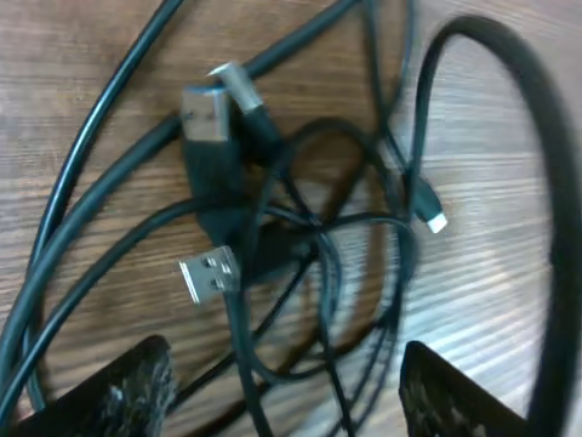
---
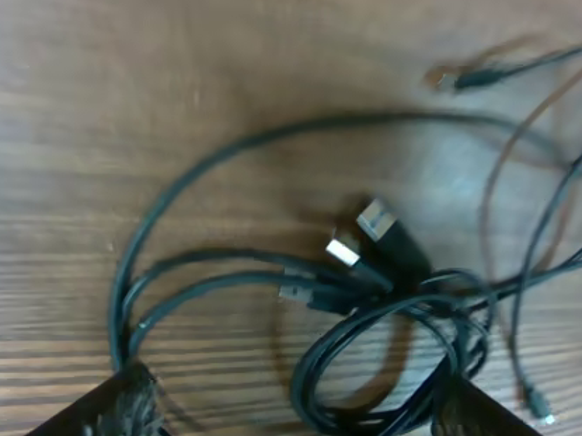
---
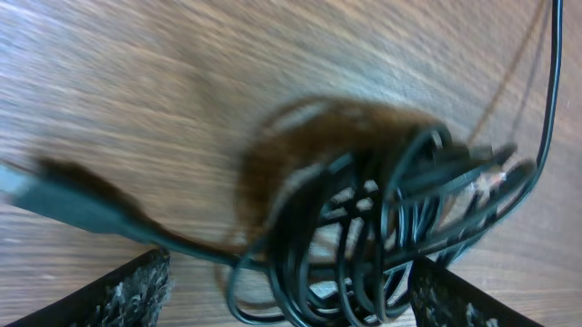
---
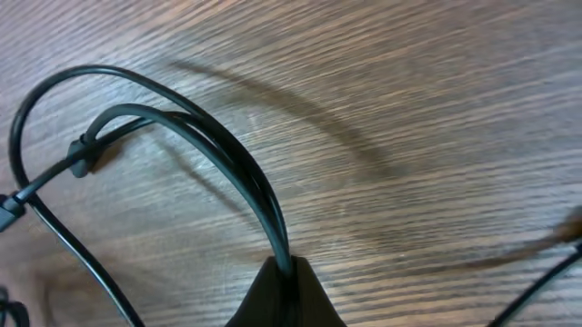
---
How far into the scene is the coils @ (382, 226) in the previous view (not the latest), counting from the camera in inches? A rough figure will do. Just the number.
4
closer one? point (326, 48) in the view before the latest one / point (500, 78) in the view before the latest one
point (326, 48) in the view before the latest one
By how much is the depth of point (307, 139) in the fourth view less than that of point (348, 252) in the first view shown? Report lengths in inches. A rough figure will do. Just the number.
1
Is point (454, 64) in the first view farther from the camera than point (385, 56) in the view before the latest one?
yes
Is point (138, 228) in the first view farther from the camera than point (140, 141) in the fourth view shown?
no
